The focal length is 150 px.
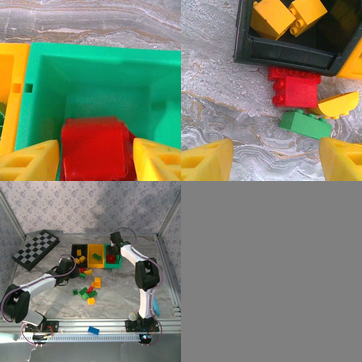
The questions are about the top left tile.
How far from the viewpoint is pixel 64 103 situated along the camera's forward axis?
16.9 centimetres

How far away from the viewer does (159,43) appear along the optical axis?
179 millimetres

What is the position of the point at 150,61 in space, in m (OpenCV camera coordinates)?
(0.043, -0.020, 0.102)

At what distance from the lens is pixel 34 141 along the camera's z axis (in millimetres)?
104

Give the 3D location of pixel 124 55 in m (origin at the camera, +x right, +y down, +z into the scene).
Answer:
(0.024, -0.025, 0.103)

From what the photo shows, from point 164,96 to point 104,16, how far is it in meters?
0.130

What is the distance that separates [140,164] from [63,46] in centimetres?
9.1

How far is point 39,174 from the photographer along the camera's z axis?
0.210 feet

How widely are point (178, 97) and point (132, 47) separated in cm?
9.8

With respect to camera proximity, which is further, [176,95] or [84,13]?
[84,13]

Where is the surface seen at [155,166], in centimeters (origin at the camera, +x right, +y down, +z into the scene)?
(2.7, 3.2, 6.0)

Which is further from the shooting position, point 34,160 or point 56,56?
point 56,56

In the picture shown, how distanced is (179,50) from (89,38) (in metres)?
0.112

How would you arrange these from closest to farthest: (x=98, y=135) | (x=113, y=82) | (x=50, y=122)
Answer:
(x=98, y=135), (x=50, y=122), (x=113, y=82)

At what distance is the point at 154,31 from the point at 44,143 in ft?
0.585

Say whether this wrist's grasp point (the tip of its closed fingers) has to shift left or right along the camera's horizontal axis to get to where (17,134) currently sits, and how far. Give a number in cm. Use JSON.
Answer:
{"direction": "left", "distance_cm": 5.2}

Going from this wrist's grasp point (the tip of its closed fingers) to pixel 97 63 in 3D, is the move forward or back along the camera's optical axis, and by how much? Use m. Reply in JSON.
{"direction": "forward", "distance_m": 0.021}

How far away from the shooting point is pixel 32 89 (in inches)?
4.07

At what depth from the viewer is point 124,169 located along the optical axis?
0.292ft

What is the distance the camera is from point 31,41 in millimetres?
199

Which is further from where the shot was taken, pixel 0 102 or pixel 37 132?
pixel 0 102

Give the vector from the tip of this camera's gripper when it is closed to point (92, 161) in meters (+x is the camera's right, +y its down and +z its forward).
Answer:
(-0.003, 0.008, -0.003)

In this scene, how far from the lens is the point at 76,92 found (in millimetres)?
177

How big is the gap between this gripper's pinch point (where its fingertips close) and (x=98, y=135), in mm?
8

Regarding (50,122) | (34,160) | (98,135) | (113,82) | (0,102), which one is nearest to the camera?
(34,160)

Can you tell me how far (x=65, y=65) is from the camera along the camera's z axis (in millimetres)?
124
